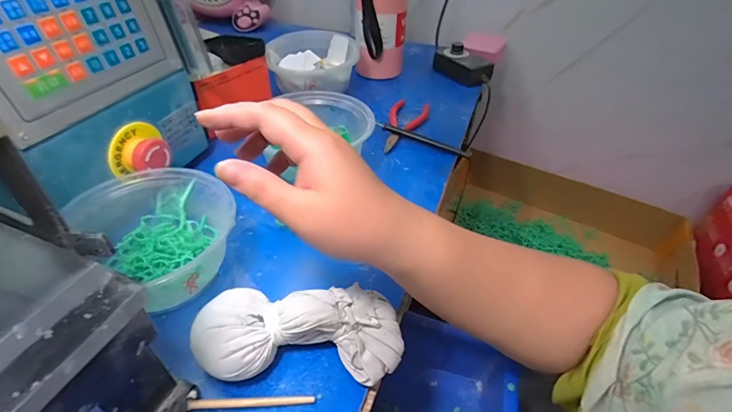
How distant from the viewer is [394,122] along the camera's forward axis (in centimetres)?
51.9

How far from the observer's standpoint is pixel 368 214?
0.698 ft

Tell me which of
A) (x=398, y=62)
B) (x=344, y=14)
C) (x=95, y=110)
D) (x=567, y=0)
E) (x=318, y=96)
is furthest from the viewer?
(x=344, y=14)

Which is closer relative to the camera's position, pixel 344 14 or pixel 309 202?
pixel 309 202

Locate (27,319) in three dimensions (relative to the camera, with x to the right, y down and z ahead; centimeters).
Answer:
(-11.3, 3.8, 12.7)

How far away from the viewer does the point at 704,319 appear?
21.7cm

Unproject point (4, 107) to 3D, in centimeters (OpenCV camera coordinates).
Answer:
(-24.3, -6.6, 25.6)

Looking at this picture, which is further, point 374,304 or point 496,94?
point 496,94

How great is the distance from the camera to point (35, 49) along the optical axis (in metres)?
0.268

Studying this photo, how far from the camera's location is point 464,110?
55.5cm

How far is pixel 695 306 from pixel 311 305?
23.1 centimetres

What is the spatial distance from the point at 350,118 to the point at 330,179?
0.262m

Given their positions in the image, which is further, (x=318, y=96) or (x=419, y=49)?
(x=419, y=49)

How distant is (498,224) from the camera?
2.383 ft

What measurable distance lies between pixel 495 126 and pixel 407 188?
59.3cm

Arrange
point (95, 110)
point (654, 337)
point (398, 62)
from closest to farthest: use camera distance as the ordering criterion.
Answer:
point (654, 337), point (95, 110), point (398, 62)

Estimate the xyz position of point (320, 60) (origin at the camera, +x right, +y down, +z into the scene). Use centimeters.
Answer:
(-6.8, -21.9, 57.9)

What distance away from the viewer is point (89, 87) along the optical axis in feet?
0.997

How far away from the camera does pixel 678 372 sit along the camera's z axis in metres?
0.208

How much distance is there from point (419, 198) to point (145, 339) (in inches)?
11.15

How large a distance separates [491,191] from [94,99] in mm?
738

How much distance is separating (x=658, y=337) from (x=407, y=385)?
0.238 m

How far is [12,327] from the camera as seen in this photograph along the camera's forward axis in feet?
0.408
